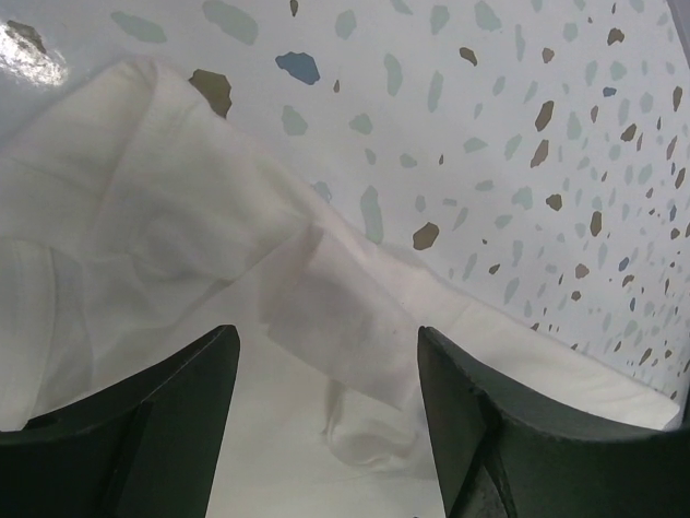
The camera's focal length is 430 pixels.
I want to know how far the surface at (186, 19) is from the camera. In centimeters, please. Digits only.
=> 15.0
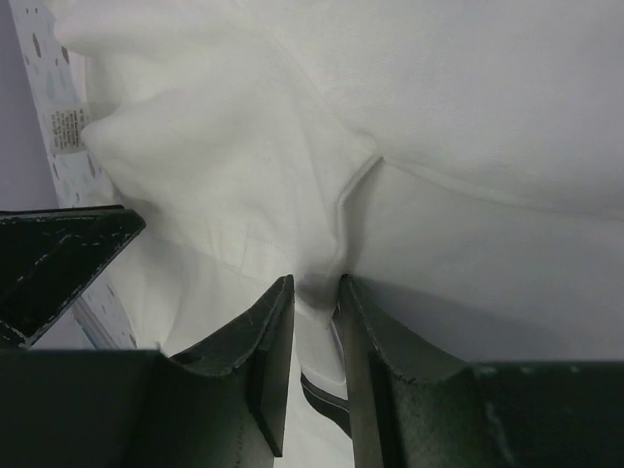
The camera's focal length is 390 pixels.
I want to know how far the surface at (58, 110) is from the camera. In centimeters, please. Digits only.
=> 22.9
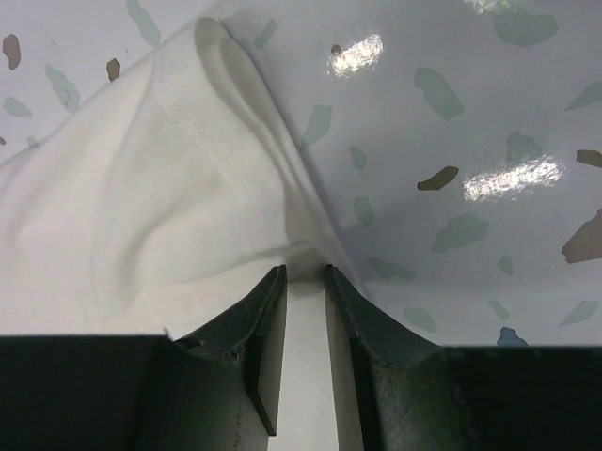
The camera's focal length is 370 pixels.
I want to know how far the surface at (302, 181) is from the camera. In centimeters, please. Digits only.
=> 13.9
